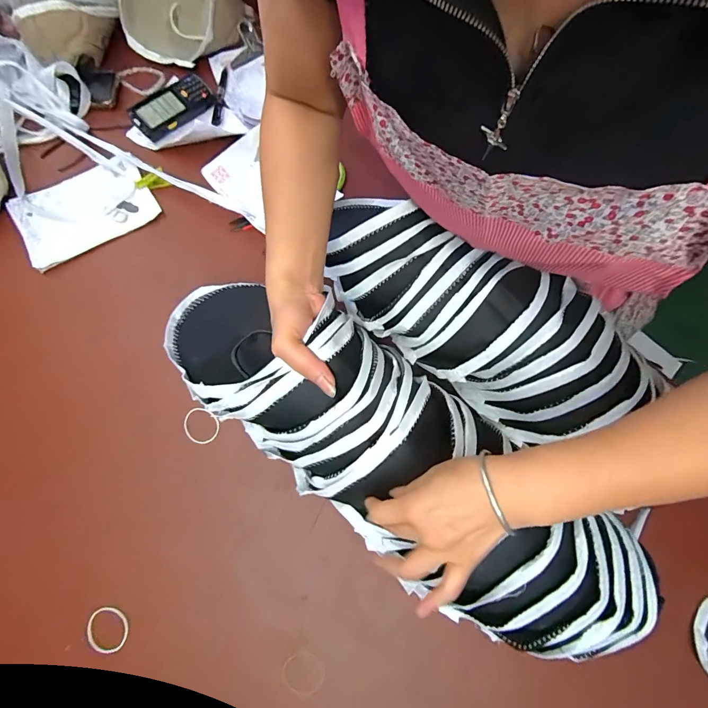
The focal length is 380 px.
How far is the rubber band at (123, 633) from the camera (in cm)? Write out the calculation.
Edges: (107, 606), (107, 655)
True span ≈ 5.9 cm
Span in pixels = 655 - 606 = 49 px
Depth = focal length × true span / span in pixels = 380 × 5.9 / 49 = 45.8 cm
